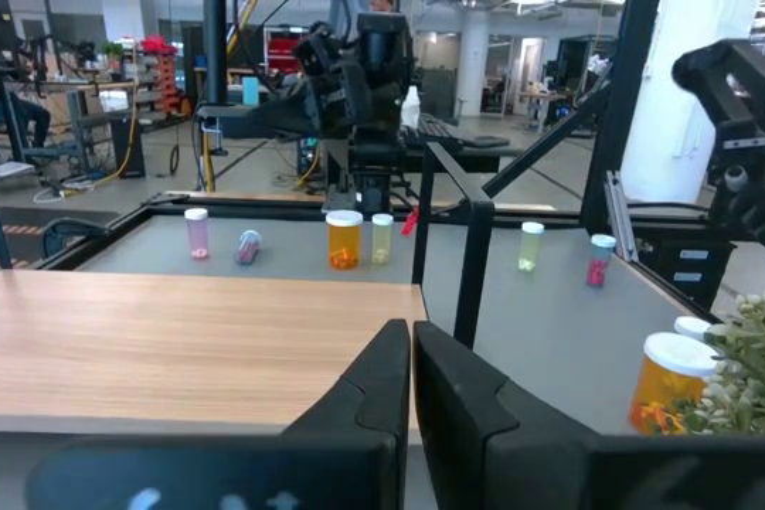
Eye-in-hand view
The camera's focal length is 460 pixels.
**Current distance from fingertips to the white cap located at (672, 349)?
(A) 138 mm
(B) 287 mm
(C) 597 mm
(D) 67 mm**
(B)

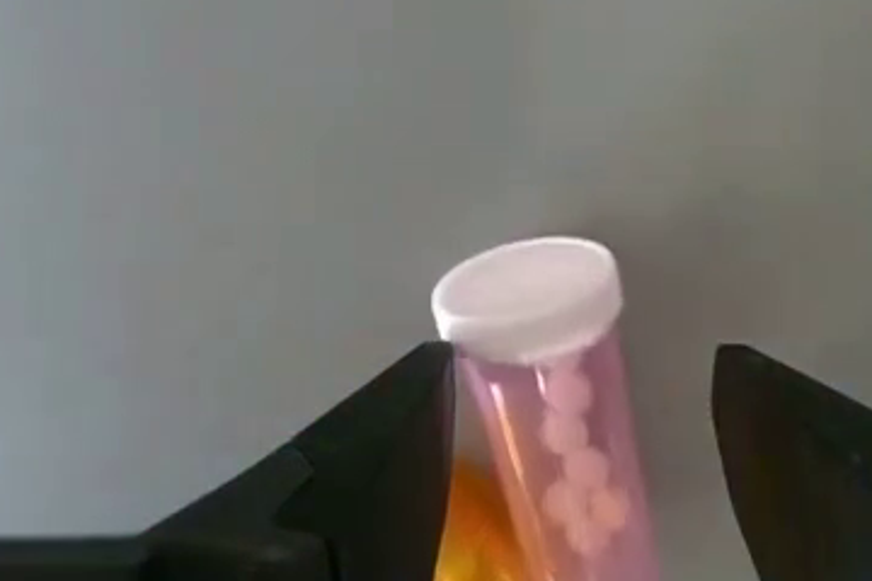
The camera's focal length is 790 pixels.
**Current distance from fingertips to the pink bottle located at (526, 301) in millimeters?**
14 mm

